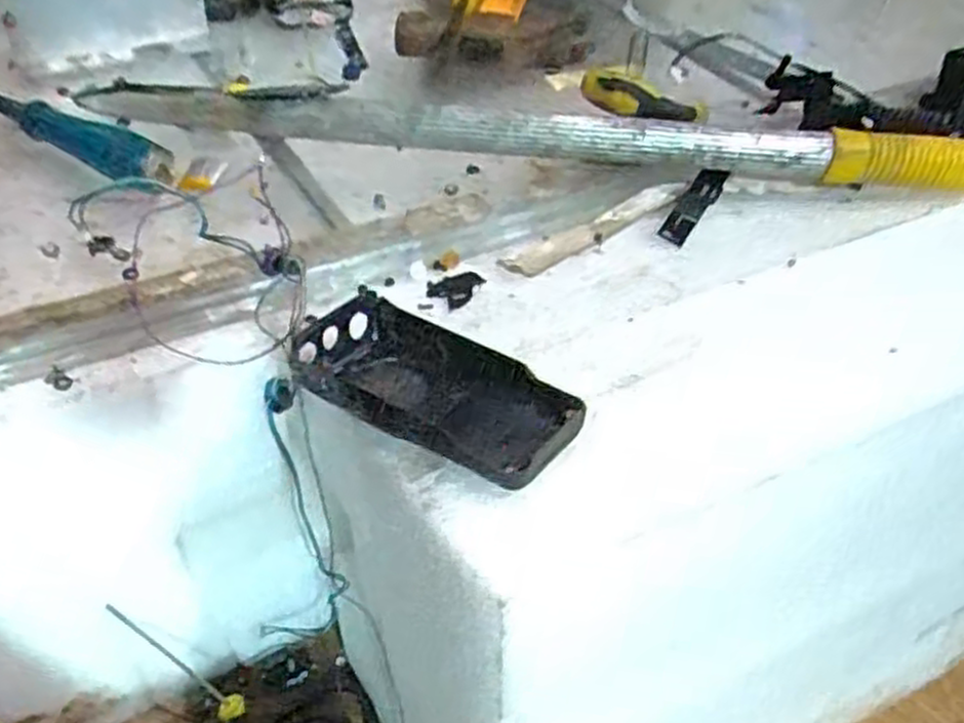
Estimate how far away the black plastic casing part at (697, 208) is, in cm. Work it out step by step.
Opposite edges: (720, 170), (665, 242)
Real size ≈ 5.3 cm
Size in pixels = √((720 - 665)² + (242 - 170)²) = 91 px
Focal length ≈ 800 px
Depth = focal length · real size / size in pixels = 800 · 5.3 / 91 = 46.6 cm
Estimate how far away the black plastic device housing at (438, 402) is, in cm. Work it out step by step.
Opposite edges: (303, 327), (562, 450)
Real size ≈ 12.1 cm
Size in pixels = √((562 - 303)² + (450 - 327)²) = 287 px
Depth = focal length · real size / size in pixels = 800 · 12.1 / 287 = 33.7 cm
